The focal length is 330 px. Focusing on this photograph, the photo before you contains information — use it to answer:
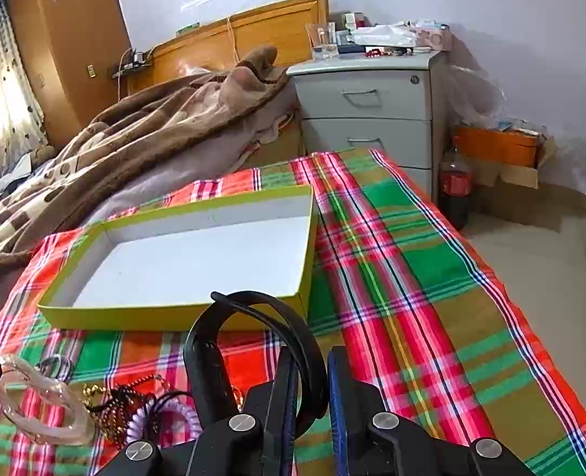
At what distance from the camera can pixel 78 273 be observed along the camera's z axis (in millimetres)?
332

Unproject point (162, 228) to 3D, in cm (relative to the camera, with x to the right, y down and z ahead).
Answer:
(-15.3, -1.4, 37.2)

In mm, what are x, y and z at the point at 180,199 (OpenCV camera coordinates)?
(-150, -53, 427)

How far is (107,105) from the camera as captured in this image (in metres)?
1.800

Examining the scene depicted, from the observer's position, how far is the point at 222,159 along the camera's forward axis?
79.9 centimetres

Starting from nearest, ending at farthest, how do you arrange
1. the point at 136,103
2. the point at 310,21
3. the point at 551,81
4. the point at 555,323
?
the point at 555,323 → the point at 551,81 → the point at 310,21 → the point at 136,103

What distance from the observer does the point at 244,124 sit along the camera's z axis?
83.7 cm

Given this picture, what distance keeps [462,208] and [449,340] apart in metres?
0.943

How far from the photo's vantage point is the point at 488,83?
90.9cm

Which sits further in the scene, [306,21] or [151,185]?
[306,21]

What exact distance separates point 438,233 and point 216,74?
3.920ft

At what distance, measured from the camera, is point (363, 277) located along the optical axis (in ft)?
0.827

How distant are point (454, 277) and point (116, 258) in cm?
35.7

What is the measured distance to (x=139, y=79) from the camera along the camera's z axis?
71.27 inches

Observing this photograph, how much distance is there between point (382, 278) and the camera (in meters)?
0.247

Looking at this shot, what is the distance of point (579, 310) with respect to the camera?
665 millimetres

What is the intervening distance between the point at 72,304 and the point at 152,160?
451 mm

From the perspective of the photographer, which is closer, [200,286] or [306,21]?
[200,286]

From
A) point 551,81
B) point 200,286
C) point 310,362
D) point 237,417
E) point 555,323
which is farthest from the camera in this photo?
point 551,81

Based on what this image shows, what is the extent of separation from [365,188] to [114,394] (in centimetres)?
31.0

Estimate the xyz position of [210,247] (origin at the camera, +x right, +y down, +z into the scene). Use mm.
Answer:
(-84, 9, 331)

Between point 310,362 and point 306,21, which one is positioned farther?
point 306,21

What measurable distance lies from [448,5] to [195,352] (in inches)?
52.31
